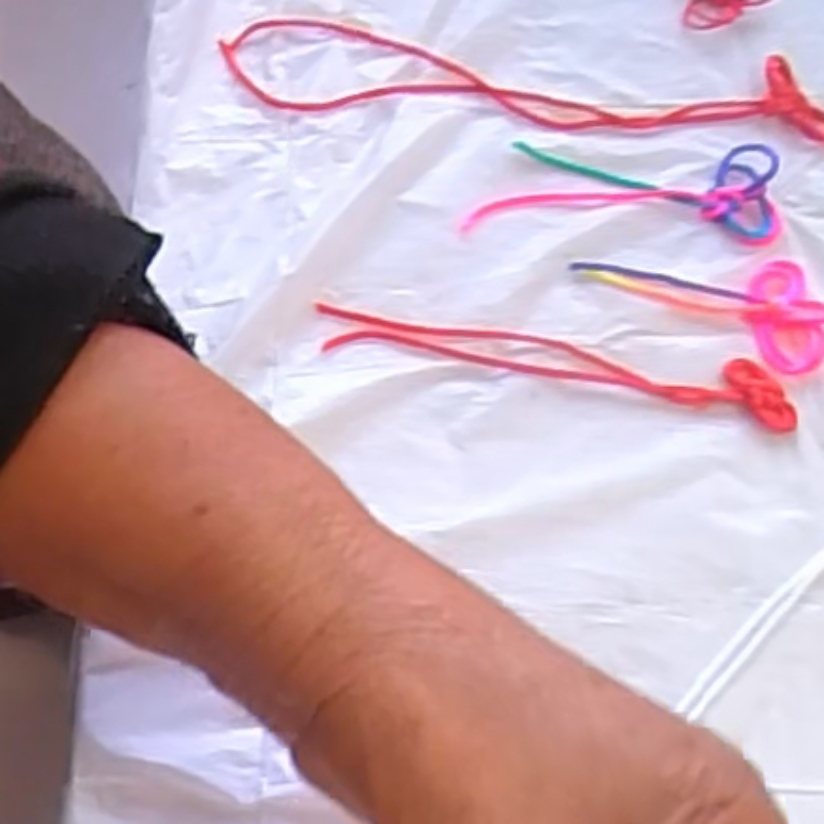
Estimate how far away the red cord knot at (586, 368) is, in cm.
36.4
